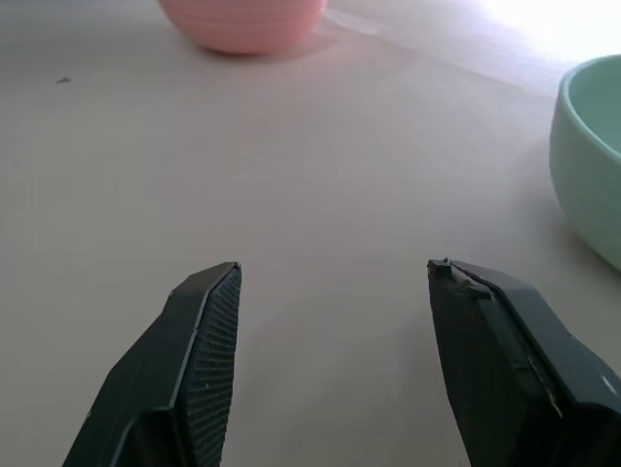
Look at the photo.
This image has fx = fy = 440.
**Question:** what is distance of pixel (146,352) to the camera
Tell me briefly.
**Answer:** Pixel (146,352) is at a depth of 2.6 in.

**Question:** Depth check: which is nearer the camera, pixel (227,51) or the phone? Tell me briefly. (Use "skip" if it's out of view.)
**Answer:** skip

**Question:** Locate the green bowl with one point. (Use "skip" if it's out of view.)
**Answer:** (611,162)

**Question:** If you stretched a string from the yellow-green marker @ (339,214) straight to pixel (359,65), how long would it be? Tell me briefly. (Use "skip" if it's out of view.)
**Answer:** skip

